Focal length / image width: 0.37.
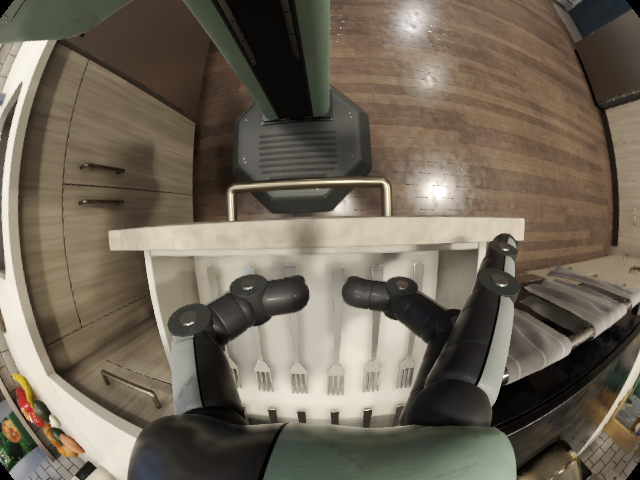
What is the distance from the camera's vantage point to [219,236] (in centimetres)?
15.5

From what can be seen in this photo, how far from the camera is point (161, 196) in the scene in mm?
709

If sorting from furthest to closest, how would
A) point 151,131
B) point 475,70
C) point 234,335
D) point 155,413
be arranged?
point 475,70
point 151,131
point 155,413
point 234,335

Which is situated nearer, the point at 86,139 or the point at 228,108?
the point at 86,139

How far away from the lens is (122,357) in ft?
1.198

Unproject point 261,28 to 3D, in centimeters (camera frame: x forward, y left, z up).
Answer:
(28.0, 10.1, 36.6)

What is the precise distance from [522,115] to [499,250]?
1632 millimetres

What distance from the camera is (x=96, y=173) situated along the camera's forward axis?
39.9cm

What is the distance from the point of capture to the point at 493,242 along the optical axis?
0.090 m

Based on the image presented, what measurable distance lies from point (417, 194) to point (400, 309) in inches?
40.42

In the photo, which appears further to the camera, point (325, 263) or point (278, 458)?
point (325, 263)

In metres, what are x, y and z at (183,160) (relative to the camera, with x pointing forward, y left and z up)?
(0.836, 0.576, 0.336)

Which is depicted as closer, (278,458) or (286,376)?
(278,458)

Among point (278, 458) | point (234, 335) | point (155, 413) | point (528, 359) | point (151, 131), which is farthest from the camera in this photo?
point (151, 131)

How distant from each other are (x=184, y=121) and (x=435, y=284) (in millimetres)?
1065

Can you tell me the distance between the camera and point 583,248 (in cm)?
98.1

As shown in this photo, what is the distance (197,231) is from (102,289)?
576mm

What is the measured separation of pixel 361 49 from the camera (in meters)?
0.926

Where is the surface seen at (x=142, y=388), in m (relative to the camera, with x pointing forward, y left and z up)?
(0.255, 0.296, -0.248)

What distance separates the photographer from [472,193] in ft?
3.254

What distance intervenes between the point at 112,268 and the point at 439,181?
1311 millimetres

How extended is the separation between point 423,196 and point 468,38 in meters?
1.170

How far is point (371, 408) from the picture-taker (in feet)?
0.955
